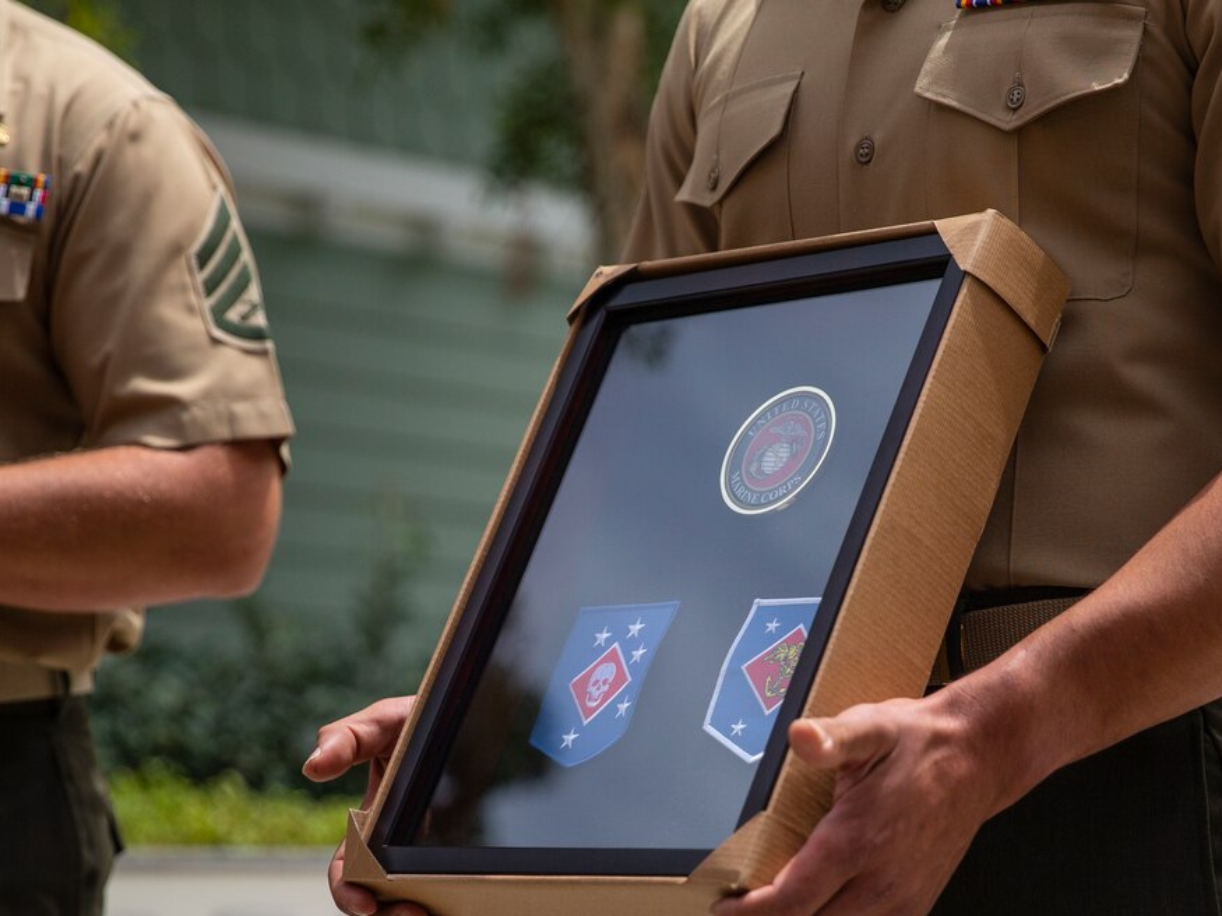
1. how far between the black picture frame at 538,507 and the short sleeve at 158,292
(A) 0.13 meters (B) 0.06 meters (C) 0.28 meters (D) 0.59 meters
D
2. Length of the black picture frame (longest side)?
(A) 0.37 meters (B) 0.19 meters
A
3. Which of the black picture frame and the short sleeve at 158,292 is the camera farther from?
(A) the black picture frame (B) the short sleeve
B
